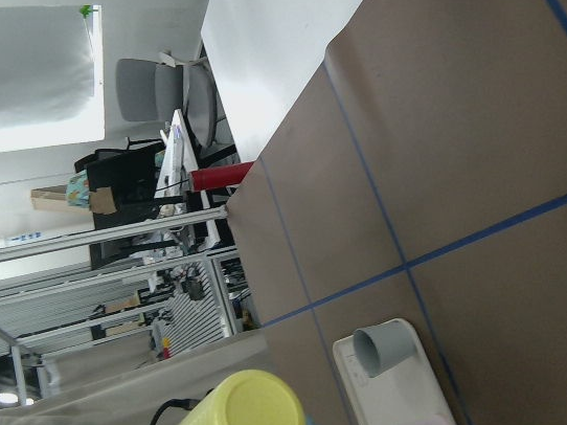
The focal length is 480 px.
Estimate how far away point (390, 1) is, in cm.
70.3
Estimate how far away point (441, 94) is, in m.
0.65
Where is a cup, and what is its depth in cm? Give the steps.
Location: (384, 344)
Opposite edges: (357, 358), (408, 329)
Size in the image = sqrt((408 - 357)^2 + (358 - 329)^2) = 59 px
Real size ≈ 9.8 cm
Distance from the camera = focal length * real size / size in the image = 480 * 9.8 / 59 = 79.7 cm
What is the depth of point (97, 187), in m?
2.26
